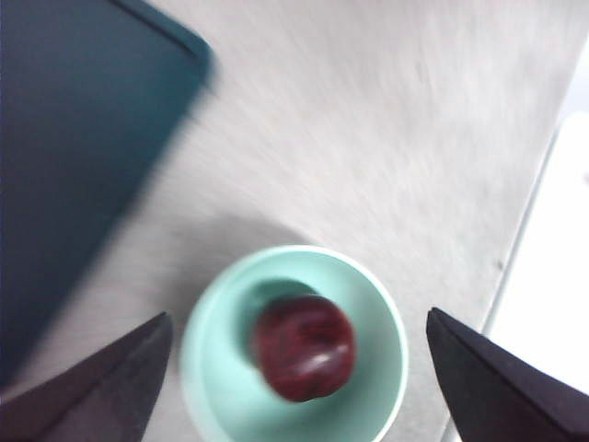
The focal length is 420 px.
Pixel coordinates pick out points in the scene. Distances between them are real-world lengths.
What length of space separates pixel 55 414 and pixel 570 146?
41.0 centimetres

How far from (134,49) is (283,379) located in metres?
0.23

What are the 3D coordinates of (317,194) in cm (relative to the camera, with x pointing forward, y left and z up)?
(30.2, -1.1, 1.9)

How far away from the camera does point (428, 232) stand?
0.32m

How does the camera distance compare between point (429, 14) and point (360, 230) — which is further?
point (429, 14)

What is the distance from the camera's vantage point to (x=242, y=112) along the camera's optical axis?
30.0cm

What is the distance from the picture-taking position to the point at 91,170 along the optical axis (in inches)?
10.49

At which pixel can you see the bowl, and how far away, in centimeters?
(210, 343), 24.3 centimeters

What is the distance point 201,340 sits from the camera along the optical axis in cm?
22.6

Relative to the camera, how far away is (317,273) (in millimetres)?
269

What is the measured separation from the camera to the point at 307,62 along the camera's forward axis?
31.8 cm

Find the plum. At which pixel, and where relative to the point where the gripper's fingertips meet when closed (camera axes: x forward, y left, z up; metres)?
(306, 346), offset (0.102, -0.001, -0.038)

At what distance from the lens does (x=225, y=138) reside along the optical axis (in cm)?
29.4

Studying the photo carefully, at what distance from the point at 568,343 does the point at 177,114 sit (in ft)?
1.11

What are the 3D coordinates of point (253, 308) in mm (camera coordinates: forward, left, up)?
(271, 31, -57)

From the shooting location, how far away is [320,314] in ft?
0.77

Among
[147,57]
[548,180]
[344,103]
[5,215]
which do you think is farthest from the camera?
[548,180]

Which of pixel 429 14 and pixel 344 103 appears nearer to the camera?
pixel 344 103

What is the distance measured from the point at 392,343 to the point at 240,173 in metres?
0.15
